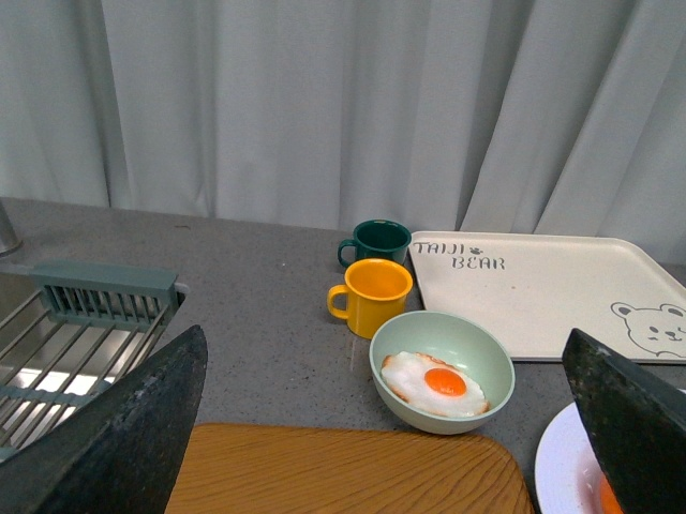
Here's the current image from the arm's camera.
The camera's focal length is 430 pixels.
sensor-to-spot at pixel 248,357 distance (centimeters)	45.8
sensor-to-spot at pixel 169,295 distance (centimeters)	55.8
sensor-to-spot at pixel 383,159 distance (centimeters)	63.2
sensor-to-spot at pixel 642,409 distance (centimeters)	7.5
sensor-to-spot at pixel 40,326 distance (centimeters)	56.5
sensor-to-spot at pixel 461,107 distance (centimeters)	56.7
